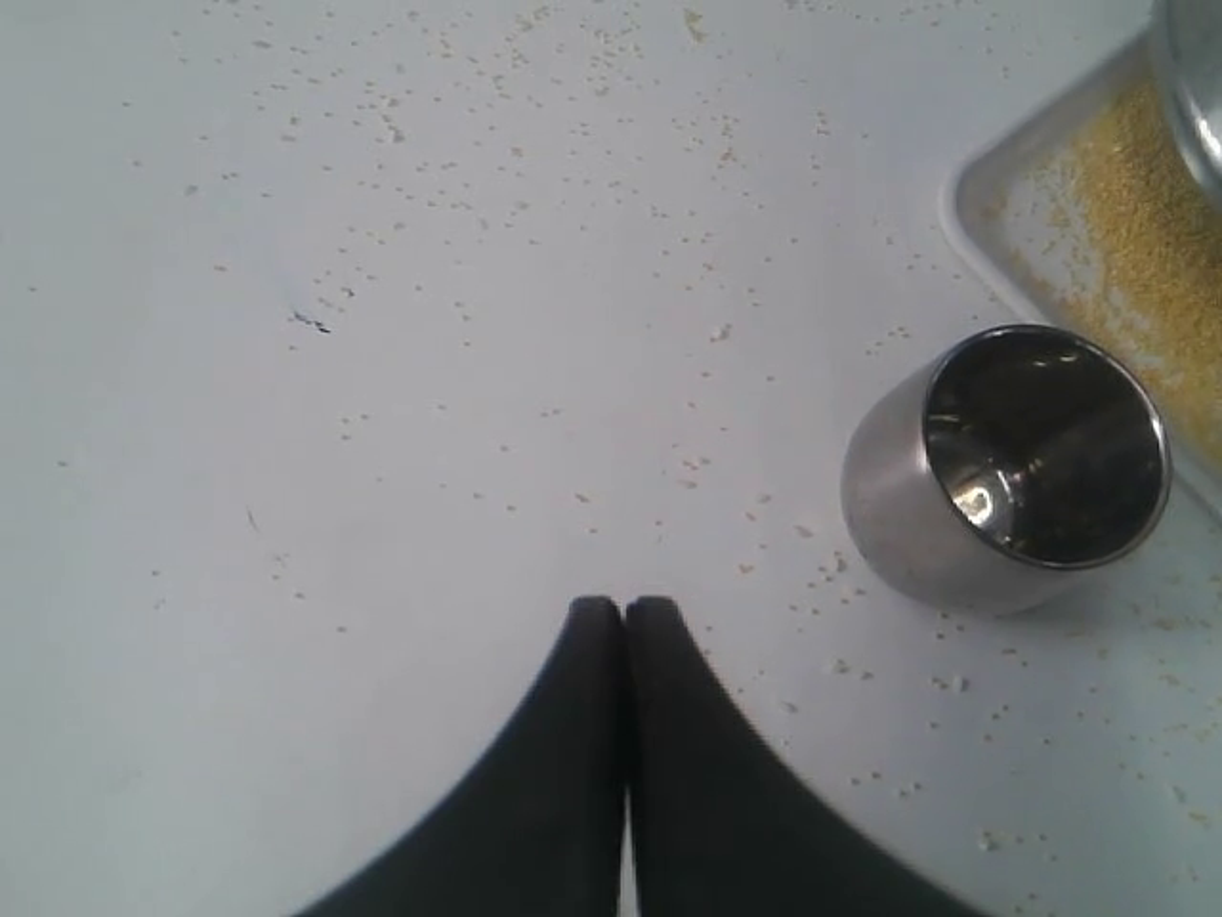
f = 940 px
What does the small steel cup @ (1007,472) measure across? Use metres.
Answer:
0.093 metres
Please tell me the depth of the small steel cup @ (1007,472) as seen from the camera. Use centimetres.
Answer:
31.2 centimetres
